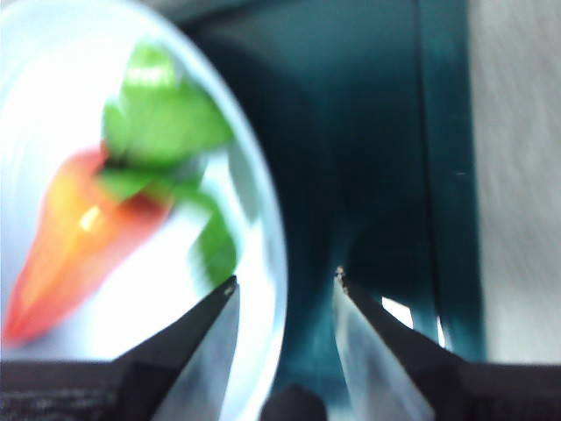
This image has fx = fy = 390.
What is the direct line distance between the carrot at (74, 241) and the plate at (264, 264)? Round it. approx 7 cm
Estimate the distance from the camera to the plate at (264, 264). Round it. 15 cm.
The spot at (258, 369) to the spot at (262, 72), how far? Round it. It comes to 11 cm.
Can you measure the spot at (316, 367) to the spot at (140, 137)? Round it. Around 10 cm.
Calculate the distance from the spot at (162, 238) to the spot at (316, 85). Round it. That's roughly 9 cm.
